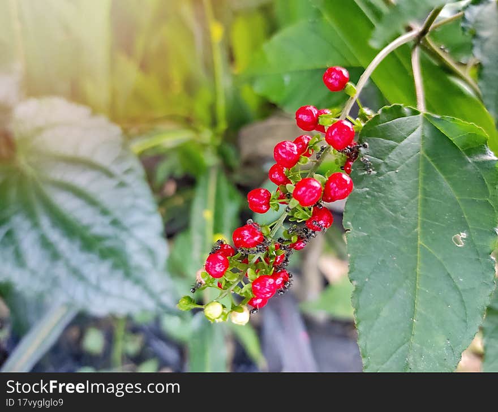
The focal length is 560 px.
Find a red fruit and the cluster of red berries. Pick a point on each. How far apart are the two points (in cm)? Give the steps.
Red fruit: at (247, 236), depth ≈ 8.4 cm
Cluster of red berries: at (301, 209), depth ≈ 8.2 cm
Offset in the image plane ≈ 0.9 cm
Depth offset = 8.4 - 8.2 = 0.2 cm
Straight-line distance = √(offset in the image plane² + depth offset²) = √(0.9² + 0.2²) = 0.9 cm
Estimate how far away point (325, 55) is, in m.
0.115
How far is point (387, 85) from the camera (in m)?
0.101
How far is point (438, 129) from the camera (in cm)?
8.8
